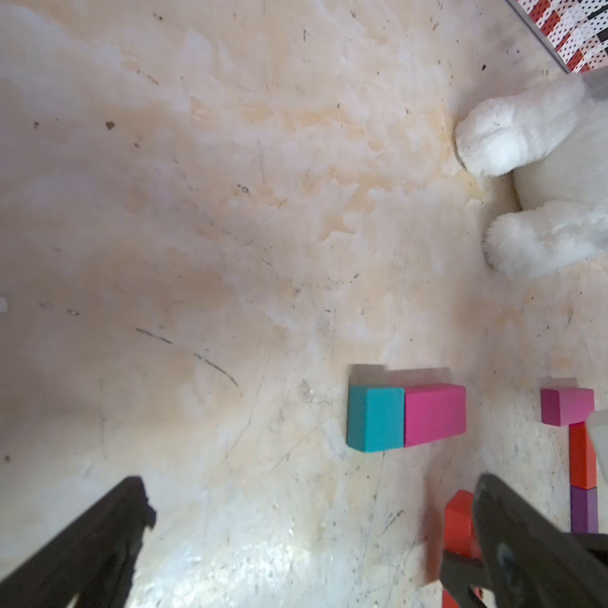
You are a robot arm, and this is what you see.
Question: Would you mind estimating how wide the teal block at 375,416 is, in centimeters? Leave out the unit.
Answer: 3

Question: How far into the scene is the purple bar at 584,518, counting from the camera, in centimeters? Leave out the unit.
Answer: 33

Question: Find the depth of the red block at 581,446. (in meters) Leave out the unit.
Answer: 0.34

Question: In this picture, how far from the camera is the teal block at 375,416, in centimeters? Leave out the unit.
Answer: 18

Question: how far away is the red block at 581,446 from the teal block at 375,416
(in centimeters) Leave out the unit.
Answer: 30

